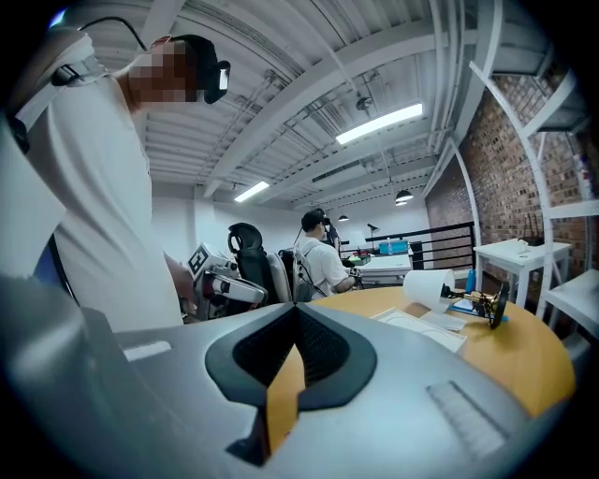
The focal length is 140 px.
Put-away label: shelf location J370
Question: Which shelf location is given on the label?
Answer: J370

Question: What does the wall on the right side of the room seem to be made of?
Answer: Brick

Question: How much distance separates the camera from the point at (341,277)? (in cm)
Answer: 88.4 cm or so.

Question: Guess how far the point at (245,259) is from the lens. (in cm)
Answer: Around 77.4 cm.

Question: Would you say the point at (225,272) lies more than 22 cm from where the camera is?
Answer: yep

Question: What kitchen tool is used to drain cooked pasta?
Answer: A colander

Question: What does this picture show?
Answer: A wide-angle view past a gripper of a workspace with a round table, two people in white tops, desks and shelves.

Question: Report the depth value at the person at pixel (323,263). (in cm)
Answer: Estimated at 92.0 cm.

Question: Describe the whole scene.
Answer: A gripper is in the foreground at a round, yellowish wooden table holding a white roll and a few other items. A person in a white top and dark headgear stands close by on the left, and another person in white sits further back near some desks. The room has a white beamed ceiling with bright strip lights, white shelving and a brick wall.

